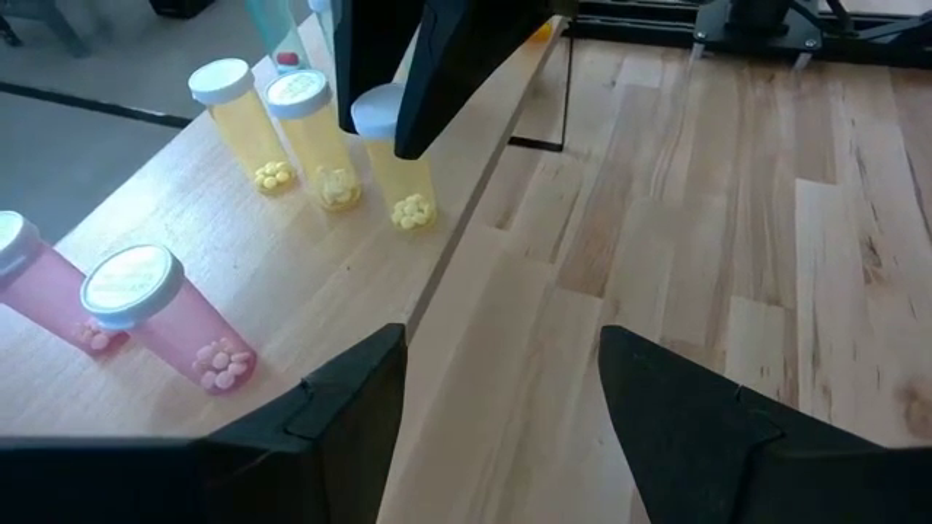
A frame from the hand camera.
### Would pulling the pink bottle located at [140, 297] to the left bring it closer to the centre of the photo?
No.

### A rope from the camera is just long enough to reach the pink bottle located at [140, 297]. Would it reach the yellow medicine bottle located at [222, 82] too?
No.

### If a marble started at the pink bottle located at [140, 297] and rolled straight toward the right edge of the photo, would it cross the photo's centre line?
Yes.

